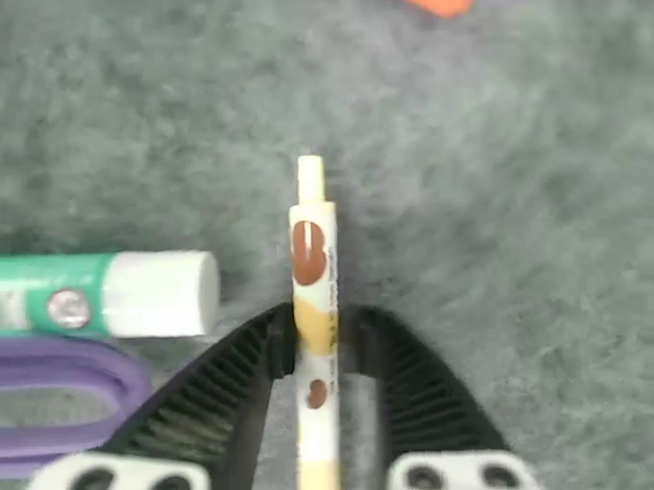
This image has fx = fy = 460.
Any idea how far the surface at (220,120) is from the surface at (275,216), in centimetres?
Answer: 2.7 centimetres
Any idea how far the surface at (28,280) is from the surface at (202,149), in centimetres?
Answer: 4.9 centimetres
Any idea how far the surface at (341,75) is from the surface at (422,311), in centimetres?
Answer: 6.3 centimetres
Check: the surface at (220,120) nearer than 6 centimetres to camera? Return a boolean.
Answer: False
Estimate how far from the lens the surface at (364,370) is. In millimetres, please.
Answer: 112 millimetres
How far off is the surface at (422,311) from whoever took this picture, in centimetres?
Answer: 12.0 centimetres
